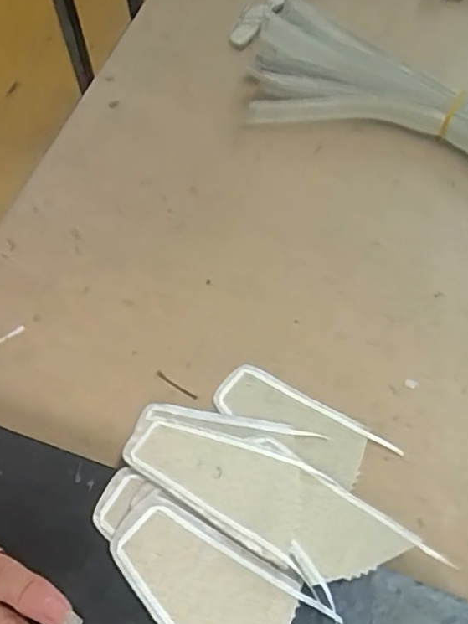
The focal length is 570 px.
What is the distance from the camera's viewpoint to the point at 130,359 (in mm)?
325

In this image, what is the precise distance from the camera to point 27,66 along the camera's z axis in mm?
1624

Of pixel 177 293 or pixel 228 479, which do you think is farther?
pixel 177 293

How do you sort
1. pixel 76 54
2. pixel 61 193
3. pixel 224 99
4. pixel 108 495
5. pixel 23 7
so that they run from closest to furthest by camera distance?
pixel 108 495
pixel 61 193
pixel 224 99
pixel 76 54
pixel 23 7

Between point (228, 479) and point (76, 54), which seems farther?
point (76, 54)

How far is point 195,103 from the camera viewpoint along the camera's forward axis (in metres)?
0.438

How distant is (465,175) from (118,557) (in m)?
0.312

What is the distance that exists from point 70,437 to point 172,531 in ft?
0.272

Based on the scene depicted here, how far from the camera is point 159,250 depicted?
14.32 inches

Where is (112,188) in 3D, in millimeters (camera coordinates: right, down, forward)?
(-80, -81, 386)

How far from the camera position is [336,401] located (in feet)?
0.997

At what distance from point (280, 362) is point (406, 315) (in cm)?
8.0

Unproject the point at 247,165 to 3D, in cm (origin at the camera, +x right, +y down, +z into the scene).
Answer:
(0.9, -9.9, 39.7)

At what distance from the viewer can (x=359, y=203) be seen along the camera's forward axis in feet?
1.250

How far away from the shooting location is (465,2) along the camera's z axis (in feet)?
1.507

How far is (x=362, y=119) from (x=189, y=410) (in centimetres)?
23.7

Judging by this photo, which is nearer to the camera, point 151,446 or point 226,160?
point 151,446

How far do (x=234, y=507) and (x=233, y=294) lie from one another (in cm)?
13.7

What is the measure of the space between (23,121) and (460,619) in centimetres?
162.0

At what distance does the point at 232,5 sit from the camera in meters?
0.490

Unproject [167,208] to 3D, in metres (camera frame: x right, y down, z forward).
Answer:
(-0.043, -0.067, 0.378)

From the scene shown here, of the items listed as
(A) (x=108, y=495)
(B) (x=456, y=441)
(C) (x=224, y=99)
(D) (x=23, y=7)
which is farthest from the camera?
(D) (x=23, y=7)

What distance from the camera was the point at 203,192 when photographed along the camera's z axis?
0.383m
